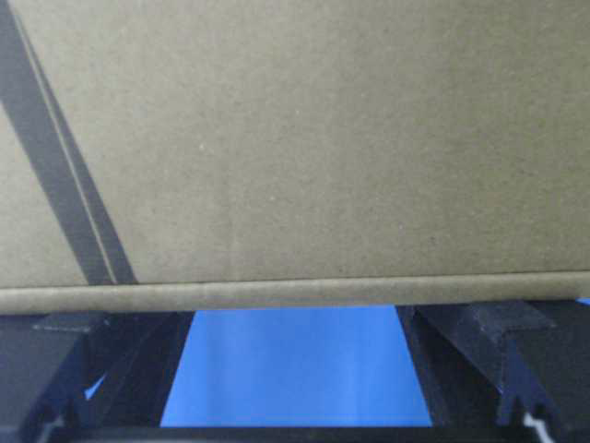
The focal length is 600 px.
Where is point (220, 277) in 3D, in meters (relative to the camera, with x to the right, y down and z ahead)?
(-0.011, 0.007, 0.093)

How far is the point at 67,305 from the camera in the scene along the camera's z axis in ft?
0.308

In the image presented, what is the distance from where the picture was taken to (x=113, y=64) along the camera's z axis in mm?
79

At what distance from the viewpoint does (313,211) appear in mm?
89

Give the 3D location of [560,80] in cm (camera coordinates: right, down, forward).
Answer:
(3.7, -2.0, 8.1)

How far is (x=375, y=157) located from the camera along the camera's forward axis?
0.280ft

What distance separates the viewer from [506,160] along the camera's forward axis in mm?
86

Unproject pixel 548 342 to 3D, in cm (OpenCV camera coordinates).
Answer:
(3.6, 1.6, 8.3)

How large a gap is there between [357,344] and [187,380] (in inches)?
4.49

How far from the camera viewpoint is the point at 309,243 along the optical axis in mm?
91

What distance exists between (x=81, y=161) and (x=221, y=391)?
333 millimetres

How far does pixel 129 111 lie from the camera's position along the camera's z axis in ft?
0.267

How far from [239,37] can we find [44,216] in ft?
0.128

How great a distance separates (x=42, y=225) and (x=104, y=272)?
1.1cm

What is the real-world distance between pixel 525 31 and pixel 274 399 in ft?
1.151

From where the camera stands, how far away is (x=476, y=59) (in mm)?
79

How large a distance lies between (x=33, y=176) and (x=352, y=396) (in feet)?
1.122

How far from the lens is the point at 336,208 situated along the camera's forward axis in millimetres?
89
